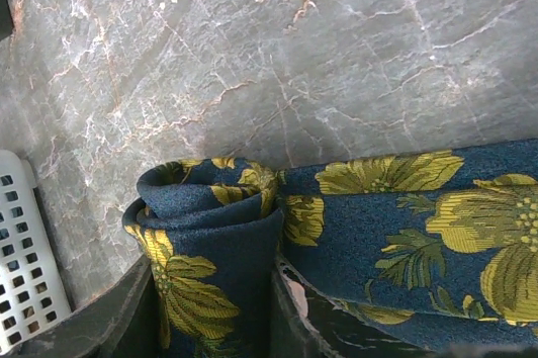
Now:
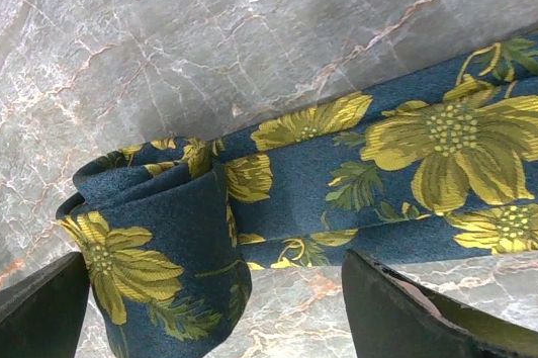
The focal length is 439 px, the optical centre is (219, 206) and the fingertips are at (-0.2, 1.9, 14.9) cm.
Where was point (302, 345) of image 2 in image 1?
out of view
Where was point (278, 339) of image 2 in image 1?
out of view
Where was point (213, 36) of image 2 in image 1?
[375, 86]
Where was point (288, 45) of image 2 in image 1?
[480, 107]
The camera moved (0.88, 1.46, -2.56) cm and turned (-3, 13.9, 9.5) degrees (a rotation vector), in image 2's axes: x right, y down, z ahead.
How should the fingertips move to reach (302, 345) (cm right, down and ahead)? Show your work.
Match in image 1: out of view, so can't triangulate
Depth ≈ 19.4 cm
Right of the camera = (x − centre x) × depth ÷ focal length = (302 − 219) × 19.4 ÷ 439 = 3.7 cm
Down from the camera = (y − centre y) × depth ÷ focal length = (345 − 206) × 19.4 ÷ 439 = 6.1 cm
Offset = (right, down, depth) − fingertips = (3.7, 6.1, 19.4) − (-0.2, 1.9, 14.9) = (3.9, 4.2, 4.5) cm
Would closing now pinch that exact spot? no
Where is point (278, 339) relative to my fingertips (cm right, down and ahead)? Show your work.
Match in image 1: out of view, so can't triangulate
Depth ≈ 19.9 cm
Right of the camera = (x − centre x) × depth ÷ focal length = (278 − 219) × 19.9 ÷ 439 = 2.7 cm
Down from the camera = (y − centre y) × depth ÷ focal length = (339 − 206) × 19.9 ÷ 439 = 6.0 cm
Offset = (right, down, depth) − fingertips = (2.7, 6.0, 19.9) − (-0.2, 1.9, 14.9) = (2.9, 4.1, 5.0) cm
Would closing now pinch that exact spot? no
